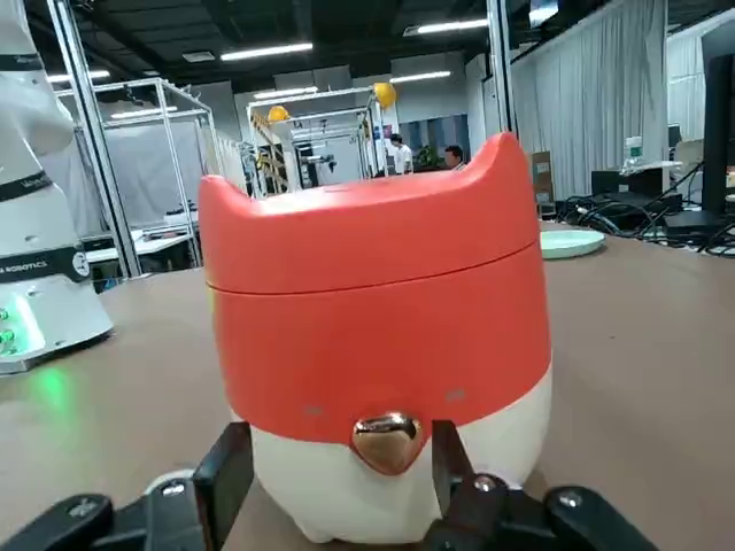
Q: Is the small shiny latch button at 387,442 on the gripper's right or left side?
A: right
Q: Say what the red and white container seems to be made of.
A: Smooth, hard plastic
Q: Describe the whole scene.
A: A red and white container shaped like an animal's head stands on a brown tabletop, with two black gripper fingers in front of it. A white robot arm with glowing green lights is at the left, and a pale green dish and a tangle of black cables are at the right. Behind them is a large indoor workspace with metal frames, pale curtains, ceiling lights and a couple of people.
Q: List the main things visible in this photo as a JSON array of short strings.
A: ["red and white container with ear-like points", "black gripper fingers", "white robot arm", "brown tabletop", "pale green dish", "metal frames", "people in the background", "tangled black cables", "curtains", "ceiling lights"]
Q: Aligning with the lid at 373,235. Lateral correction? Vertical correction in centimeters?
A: 1.0 to the right, 6.9 up
